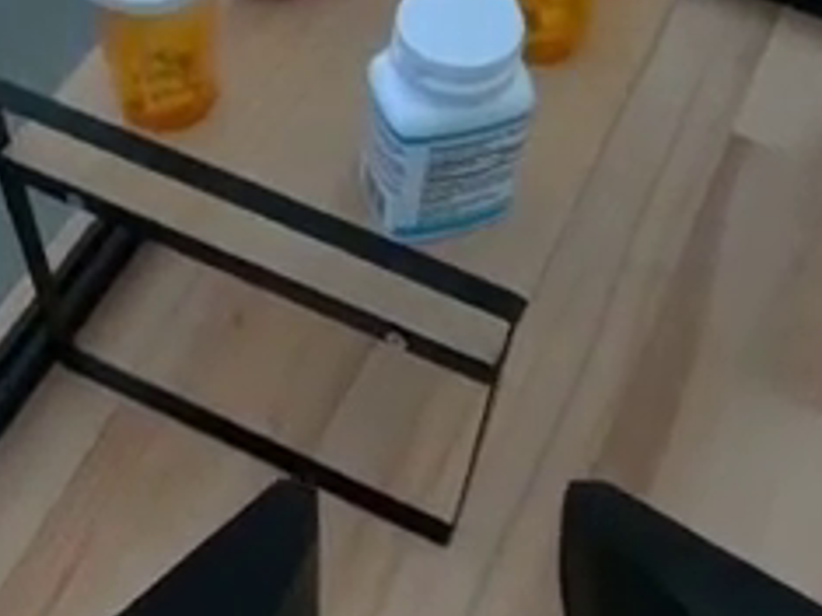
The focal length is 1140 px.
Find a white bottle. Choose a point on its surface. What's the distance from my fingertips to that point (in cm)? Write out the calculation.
Where the fingertips would meet: at (459, 545), depth ≈ 11.0 cm
White bottle: at (452, 85), depth ≈ 33.8 cm
Ahead = object depth − fingertip depth = 33.8 − 11.0 = 22.8 cm
Right of the fingertips ≈ 1.9 cm
Down from the fingertips ≈ -9.7 cm
Distance = √(ahead² + right² + down²) = √(22.8² + 1.9² + (-9.7)²) = 24.9 cm
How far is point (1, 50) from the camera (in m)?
1.796
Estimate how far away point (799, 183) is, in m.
0.614
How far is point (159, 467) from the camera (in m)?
0.511
